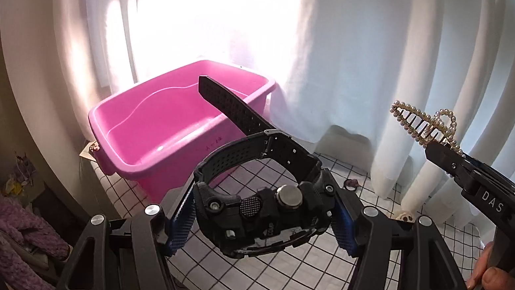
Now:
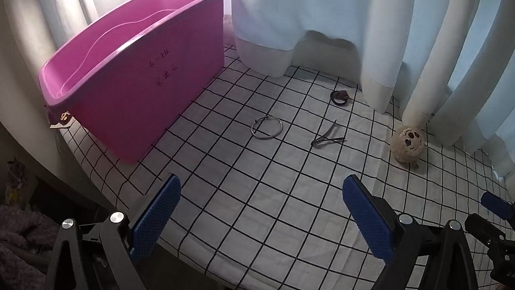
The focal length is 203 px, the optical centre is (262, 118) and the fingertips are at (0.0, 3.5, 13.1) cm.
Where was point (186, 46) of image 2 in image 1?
[234, 134]
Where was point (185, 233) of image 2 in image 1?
[215, 281]
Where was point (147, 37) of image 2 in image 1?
[209, 132]
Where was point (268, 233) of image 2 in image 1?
[282, 287]
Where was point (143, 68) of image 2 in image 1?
[200, 151]
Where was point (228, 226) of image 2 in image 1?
[252, 280]
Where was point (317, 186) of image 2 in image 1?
[325, 256]
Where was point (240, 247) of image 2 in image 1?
out of view
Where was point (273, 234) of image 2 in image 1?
[286, 289]
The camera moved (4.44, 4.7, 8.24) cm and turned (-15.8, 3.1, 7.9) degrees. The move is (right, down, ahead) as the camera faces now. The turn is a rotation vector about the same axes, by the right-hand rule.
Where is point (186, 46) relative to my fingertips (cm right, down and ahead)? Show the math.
Match in image 1: (234, 134)
Lens distortion: too large to triangulate
Depth ~ 29.2 cm
Right of the camera ~ -12.0 cm
Down from the camera ~ -11.4 cm
Offset = (right, down, depth) - fingertips = (-12.0, -11.4, 29.2) - (0.0, 3.5, 13.1) = (-12.0, -14.9, 16.1) cm
Between the fingers? no
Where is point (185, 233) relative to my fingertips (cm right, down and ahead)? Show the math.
Match in image 1: (215, 281)
Lens distortion: too large to triangulate
Depth ~ 23.1 cm
Right of the camera ~ -10.5 cm
Down from the camera ~ 15.8 cm
Offset = (right, down, depth) - fingertips = (-10.5, 15.8, 23.1) - (0.0, 3.5, 13.1) = (-10.5, 12.3, 10.0) cm
Between the fingers? no
